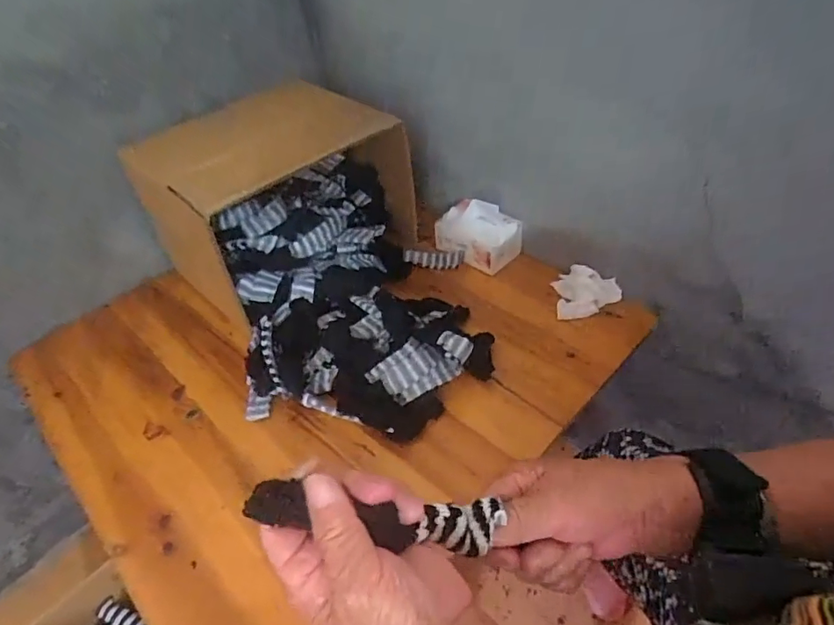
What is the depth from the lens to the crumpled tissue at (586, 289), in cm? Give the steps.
Edge pixels: (553, 289), (621, 289)
Physical size across the line of sight ≈ 10.8 cm
Apparent size = 621 - 553 = 68 px
Focal length ≈ 510 px
Distance = focal length * physical size / apparent size = 510 * 10.8 / 68 = 81.0 cm
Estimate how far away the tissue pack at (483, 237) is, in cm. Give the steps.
Edge pixels: (443, 214), (519, 254)
Physical size across the line of sight ≈ 15.2 cm
Apparent size = sqrt((519 - 443)^2 + (254 - 214)^2) = 86 px
Distance = focal length * physical size / apparent size = 510 * 15.2 / 86 = 90.1 cm
